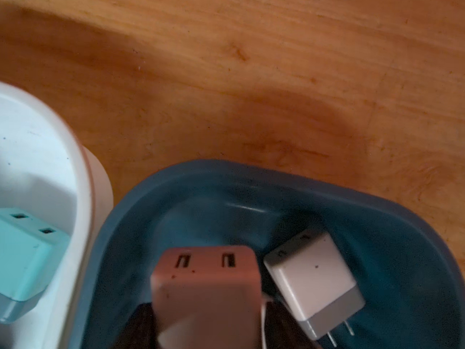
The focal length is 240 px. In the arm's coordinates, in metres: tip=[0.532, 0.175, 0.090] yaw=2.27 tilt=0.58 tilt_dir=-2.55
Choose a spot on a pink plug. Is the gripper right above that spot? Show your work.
Pink plug: pixel (204, 288)
Going straight down, the gripper lands at: (210, 315)
Gap right in the image ≈ -0.003 m
Gap up in the image ≈ 0.015 m
Image right, in the arm's axes = (cos(yaw), sin(yaw)) = (cos(2.27), sin(2.27)) = (-0.644, 0.765)
Image up, in the arm's axes = (-sin(yaw), cos(yaw)) = (-0.765, -0.644)
Move = gap right * image right + gap up * image up = -0.003 * (-0.644, 0.765) + 0.015 * (-0.765, -0.644) = (-0.010, -0.012) m
Target = tip + move = (0.532, 0.175) + (-0.010, -0.012) = (0.522, 0.163) m
Distance to move = sqrt((-0.010)^2 + (-0.012)^2) = 0.016 m
Lined up (within 0.02 m)? 0.016 < 0.02, so yes
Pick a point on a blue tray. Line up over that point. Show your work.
Blue tray: pixel (395, 229)
Going straight down, the gripper lands at: (210, 315)
Gap right in the image ≈ 0.087 m
Gap up in the image ≈ 0.030 m
Image right, in the arm's axes = (cos(yaw), sin(yaw)) = (cos(2.27), sin(2.27)) = (-0.644, 0.765)
Image up, in the arm's axes = (-sin(yaw), cos(yaw)) = (-0.765, -0.644)
Move = gap right * image right + gap up * image up = 0.087 * (-0.644, 0.765) + 0.030 * (-0.765, -0.644) = (-0.079, 0.047) m
Target = tip + move = (0.532, 0.175) + (-0.079, 0.047) = (0.453, 0.222) m
Distance to move = sqrt((-0.079)^2 + 0.047^2) = 0.092 m
Already lined up (within 0.02 m)? 0.092 >= 0.02, so no
